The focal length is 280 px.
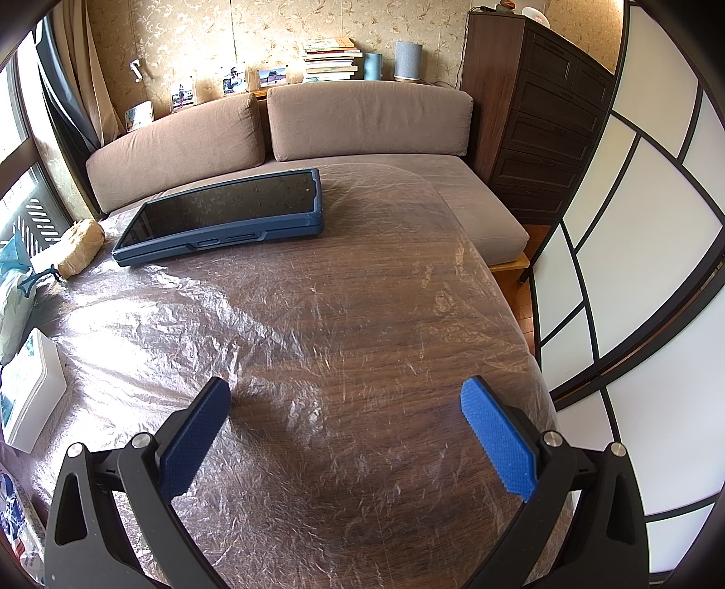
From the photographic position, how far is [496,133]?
0.991 m

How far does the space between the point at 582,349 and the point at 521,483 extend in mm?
892

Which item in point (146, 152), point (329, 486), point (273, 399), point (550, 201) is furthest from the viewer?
point (550, 201)

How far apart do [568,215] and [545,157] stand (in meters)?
0.486

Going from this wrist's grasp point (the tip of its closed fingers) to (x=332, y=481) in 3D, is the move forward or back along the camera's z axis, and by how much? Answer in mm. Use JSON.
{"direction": "back", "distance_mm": 29}

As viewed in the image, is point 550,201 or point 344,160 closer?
point 344,160

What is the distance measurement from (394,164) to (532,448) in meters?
1.183

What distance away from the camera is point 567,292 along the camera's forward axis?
0.801 m

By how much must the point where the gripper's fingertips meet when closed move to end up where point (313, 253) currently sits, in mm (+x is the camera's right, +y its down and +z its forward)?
(-26, -71, 47)

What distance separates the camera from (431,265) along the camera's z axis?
17.2 cm

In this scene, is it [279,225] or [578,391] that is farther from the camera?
[578,391]

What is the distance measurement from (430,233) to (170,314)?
0.595 feet

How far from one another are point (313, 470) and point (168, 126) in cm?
131.5

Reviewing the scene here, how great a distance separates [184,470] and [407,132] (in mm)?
1307

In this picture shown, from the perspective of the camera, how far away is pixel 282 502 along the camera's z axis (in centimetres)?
9.4

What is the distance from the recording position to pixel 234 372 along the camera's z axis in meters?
0.128

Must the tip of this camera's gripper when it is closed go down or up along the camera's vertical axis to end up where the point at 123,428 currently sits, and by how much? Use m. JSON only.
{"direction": "down", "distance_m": 0.027}

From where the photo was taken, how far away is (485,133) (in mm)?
1058

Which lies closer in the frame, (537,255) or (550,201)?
(537,255)

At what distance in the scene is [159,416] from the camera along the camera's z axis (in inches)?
4.34

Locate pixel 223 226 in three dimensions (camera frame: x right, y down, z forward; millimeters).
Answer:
(-82, -52, 162)

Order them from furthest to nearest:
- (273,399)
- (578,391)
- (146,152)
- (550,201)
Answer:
(550,201)
(146,152)
(578,391)
(273,399)

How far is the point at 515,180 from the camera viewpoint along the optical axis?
3.790 feet

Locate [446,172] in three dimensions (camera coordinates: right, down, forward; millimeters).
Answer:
(397, -575, 1048)

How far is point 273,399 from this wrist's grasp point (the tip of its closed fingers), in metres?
0.038

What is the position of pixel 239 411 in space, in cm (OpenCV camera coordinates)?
(-5.2, 4.7, 11.7)

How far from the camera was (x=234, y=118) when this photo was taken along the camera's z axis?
86.3cm
